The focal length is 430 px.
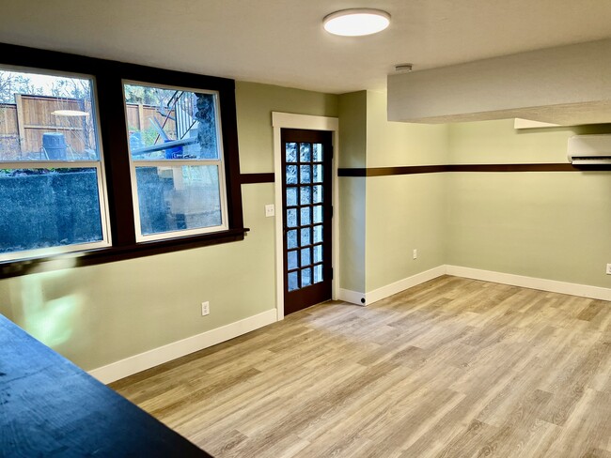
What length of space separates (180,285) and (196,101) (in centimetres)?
151

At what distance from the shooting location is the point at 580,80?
2.69 metres

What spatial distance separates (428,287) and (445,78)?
9.27 feet

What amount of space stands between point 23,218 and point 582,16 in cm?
335

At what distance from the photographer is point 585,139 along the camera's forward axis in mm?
4477

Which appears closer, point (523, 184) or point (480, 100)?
point (480, 100)

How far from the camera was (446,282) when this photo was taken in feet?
18.2

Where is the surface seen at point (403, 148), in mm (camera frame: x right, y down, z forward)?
(1135, -928, 5012)

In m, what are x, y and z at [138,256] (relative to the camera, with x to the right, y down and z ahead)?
(-1.23, 0.21, 3.21)

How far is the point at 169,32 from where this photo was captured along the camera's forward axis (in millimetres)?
2334

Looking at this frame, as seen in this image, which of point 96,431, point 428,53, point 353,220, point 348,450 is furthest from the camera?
point 353,220

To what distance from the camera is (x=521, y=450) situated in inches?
91.6

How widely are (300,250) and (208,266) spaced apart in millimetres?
1194

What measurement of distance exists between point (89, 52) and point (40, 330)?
5.95 ft

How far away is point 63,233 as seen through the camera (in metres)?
2.91

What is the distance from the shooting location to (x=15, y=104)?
2670 mm

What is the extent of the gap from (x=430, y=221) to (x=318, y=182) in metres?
1.79

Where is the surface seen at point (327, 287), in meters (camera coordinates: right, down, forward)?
(0.25, 0.67, 4.93)

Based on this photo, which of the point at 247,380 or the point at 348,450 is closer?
the point at 348,450

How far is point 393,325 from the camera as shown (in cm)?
417

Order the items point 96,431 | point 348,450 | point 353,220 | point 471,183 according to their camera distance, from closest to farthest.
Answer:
point 96,431, point 348,450, point 353,220, point 471,183

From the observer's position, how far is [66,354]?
290 centimetres

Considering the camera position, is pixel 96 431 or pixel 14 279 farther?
pixel 14 279
